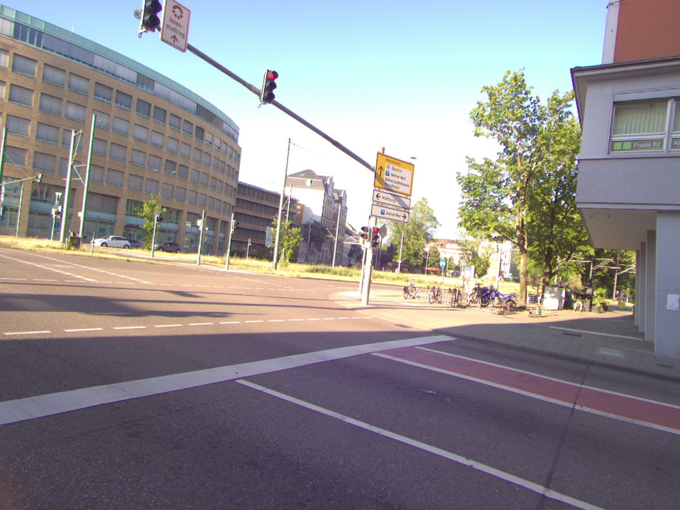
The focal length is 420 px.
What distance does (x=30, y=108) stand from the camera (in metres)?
54.0

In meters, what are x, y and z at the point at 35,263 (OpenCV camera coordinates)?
(-11.25, 0.32, 16.37)

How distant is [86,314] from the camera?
7.93 meters

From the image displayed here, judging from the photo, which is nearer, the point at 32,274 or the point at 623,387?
the point at 623,387

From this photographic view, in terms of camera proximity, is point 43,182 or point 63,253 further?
point 43,182

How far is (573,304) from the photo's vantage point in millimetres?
32802

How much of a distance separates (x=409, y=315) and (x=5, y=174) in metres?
57.6

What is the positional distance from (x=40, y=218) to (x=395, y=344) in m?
61.2

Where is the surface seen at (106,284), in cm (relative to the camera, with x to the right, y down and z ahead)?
(-681, 84, 1280)

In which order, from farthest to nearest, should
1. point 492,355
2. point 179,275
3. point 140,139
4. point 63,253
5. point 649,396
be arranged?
point 140,139 > point 63,253 > point 179,275 > point 492,355 > point 649,396

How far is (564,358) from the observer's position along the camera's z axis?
1007 cm

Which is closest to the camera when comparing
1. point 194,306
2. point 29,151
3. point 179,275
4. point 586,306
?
point 194,306

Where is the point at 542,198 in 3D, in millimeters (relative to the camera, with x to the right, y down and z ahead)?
(12957, -3462, 26155)

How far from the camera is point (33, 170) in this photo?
5438cm

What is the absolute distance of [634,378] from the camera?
8.61m

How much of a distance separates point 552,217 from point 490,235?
1024 centimetres

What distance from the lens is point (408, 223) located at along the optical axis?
58.4 feet

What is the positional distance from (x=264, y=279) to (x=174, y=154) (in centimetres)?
5216

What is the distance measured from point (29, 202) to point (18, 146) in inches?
255

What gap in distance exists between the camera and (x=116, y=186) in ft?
202

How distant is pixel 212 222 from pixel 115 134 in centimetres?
2380

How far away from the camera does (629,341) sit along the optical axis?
14.4 m

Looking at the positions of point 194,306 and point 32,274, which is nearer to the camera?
point 194,306
